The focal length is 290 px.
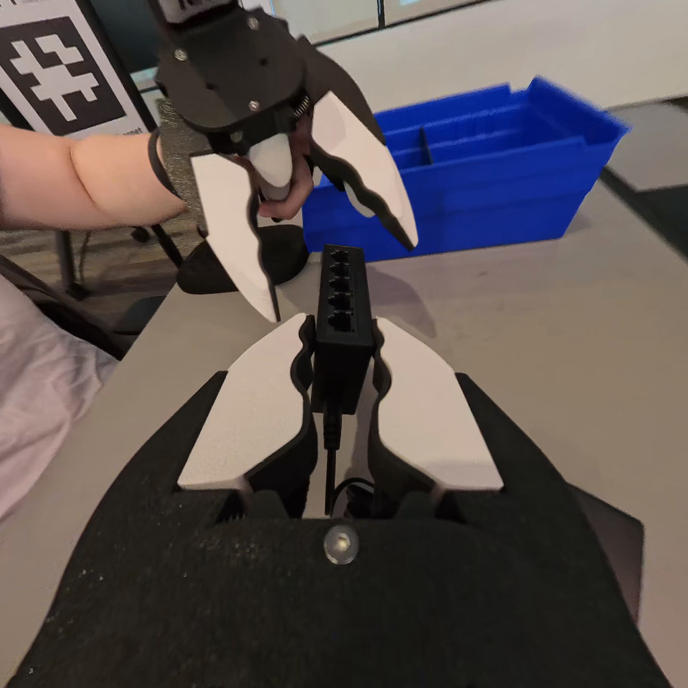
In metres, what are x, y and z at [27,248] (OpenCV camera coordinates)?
(-2.749, -0.831, 2.503)

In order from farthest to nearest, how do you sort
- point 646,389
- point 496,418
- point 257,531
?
point 646,389 → point 496,418 → point 257,531

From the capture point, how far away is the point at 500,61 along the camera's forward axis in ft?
6.645

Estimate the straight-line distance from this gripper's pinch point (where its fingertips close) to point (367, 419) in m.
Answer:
0.113

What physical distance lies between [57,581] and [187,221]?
2.721 m

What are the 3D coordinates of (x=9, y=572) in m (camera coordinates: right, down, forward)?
(-0.237, 0.162, 0.204)

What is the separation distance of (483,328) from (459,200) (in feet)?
0.426

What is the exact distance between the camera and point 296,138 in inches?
7.24

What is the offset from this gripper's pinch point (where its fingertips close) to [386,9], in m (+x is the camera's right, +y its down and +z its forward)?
(0.280, -2.212, 1.775)

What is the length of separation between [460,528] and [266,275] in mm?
136

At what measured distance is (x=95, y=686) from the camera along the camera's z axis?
0.116 ft

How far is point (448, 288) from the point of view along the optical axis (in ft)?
0.997

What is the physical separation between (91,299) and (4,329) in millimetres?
2083

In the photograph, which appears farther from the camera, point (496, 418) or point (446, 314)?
point (446, 314)

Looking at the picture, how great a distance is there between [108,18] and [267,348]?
1.736 metres

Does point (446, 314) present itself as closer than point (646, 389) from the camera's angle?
No

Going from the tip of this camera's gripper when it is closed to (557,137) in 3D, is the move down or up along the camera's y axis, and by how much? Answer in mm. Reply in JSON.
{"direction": "up", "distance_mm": 220}

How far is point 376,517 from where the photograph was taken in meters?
0.172

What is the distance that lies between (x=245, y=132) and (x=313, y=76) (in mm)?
46

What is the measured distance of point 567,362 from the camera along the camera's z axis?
0.228 metres

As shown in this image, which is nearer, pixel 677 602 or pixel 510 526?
pixel 510 526

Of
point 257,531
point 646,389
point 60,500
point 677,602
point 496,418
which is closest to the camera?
point 257,531

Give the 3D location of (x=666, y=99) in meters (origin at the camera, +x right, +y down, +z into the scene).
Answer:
(2.370, -1.799, 2.120)

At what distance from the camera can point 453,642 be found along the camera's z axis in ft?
0.128

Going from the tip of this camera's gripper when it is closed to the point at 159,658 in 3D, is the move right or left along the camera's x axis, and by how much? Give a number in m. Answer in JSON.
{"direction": "left", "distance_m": 0.023}

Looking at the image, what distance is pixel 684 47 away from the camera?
1.917m

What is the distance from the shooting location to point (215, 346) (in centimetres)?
31.4
